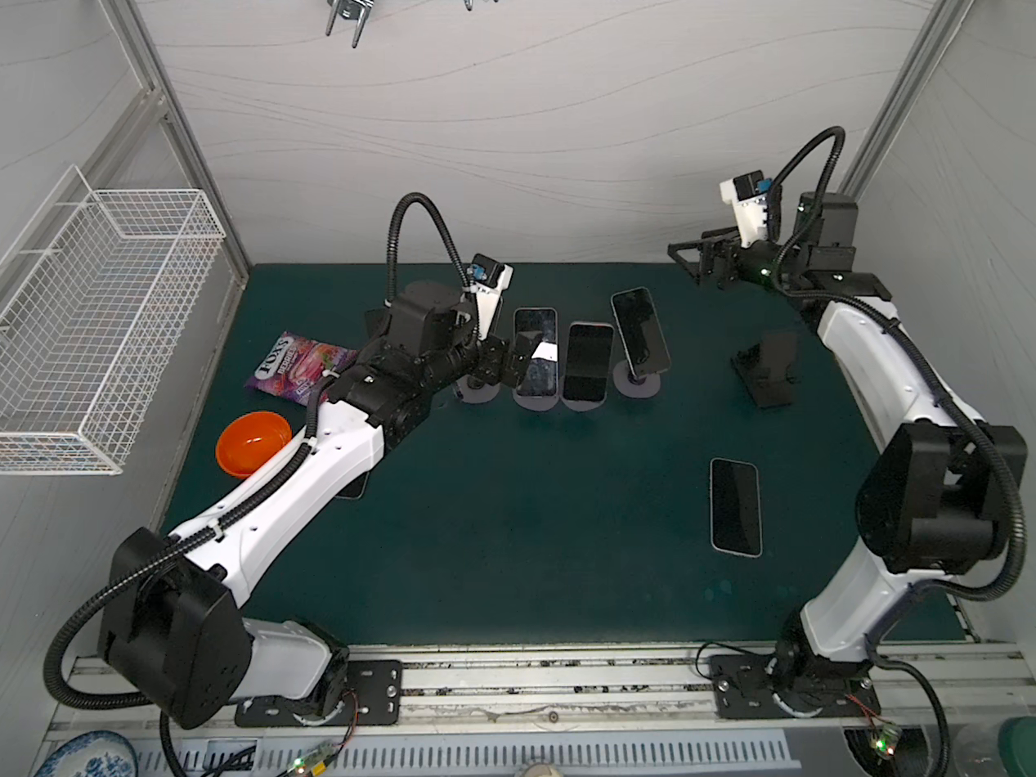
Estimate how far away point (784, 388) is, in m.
1.02
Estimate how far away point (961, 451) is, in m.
0.51
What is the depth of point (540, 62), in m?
0.94
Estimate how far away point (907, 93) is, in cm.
96.1
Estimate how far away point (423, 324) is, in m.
0.58
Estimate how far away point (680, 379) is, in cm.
106.9
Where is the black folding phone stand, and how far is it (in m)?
(388, 321), 0.591 m
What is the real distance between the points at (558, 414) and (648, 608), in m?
0.33
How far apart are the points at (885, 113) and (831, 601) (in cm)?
79.7
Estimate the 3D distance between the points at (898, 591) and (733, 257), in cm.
40.6
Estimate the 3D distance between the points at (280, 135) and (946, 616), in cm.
125.3
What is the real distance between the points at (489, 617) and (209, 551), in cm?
48.9
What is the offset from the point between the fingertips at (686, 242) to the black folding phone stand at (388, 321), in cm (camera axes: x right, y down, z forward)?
-37.8, 11.5, -27.9
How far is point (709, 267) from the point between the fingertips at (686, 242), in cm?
9.6
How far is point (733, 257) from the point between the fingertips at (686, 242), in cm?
10.5
